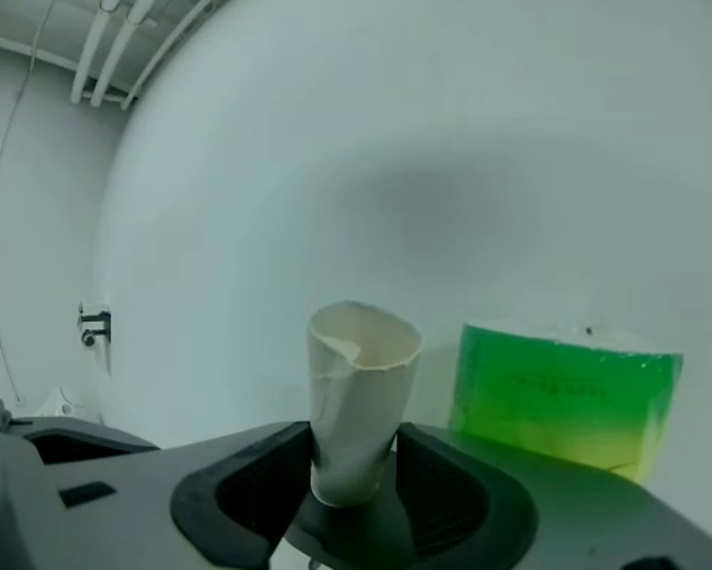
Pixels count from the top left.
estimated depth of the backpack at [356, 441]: not in frame
tube in frame: yep
depth to the spot at [425, 448]: 69 millimetres
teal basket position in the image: not in frame
